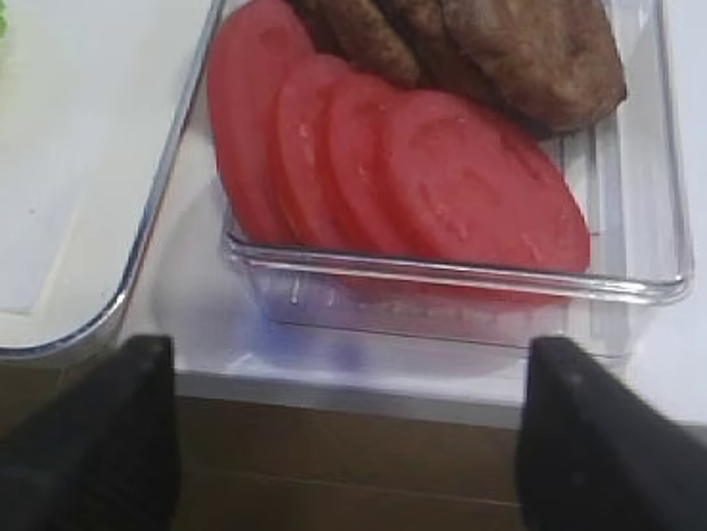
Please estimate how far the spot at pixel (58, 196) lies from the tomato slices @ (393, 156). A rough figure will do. approx. 129 mm
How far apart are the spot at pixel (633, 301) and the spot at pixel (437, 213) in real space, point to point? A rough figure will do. approx. 61 mm
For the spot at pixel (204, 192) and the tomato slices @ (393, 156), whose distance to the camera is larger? the spot at pixel (204, 192)
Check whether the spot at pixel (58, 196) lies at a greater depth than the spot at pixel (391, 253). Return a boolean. true
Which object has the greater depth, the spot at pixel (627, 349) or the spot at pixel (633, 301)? the spot at pixel (627, 349)
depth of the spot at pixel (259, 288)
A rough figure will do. approx. 291 mm
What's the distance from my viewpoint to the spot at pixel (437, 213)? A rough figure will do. approx. 277 mm
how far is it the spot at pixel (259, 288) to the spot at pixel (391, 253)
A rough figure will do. approx. 48 mm
